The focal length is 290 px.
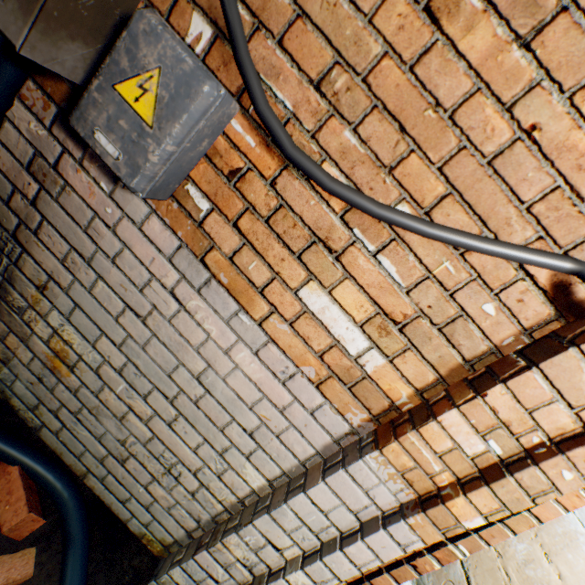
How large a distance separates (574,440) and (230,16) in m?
1.44

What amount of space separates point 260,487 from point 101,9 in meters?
1.72

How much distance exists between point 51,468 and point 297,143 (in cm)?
172

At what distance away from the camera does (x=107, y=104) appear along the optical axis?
80 centimetres

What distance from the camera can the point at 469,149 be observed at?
764mm

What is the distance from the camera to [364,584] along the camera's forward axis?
137 cm

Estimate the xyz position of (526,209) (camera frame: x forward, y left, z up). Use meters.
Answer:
(0.77, -0.61, 0.22)

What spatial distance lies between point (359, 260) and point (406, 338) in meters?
0.30

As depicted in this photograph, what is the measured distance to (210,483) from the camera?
51.4 inches

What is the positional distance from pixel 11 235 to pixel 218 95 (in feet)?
3.56

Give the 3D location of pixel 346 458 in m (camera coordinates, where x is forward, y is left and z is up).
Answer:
(1.05, -0.20, -0.60)

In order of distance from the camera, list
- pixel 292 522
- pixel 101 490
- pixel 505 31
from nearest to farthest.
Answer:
pixel 505 31 < pixel 292 522 < pixel 101 490

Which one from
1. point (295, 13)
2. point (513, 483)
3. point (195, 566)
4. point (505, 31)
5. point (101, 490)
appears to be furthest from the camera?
point (101, 490)

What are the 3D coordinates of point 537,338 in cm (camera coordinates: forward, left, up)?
(86, -72, -14)

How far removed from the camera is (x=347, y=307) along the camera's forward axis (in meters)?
0.98

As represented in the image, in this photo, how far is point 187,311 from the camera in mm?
1118

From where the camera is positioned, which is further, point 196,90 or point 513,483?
point 513,483

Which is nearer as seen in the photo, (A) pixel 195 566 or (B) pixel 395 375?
(B) pixel 395 375

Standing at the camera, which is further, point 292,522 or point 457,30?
point 292,522

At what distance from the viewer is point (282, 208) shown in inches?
37.1

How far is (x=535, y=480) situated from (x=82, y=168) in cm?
176

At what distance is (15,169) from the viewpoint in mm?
1120

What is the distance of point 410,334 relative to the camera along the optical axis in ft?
3.13
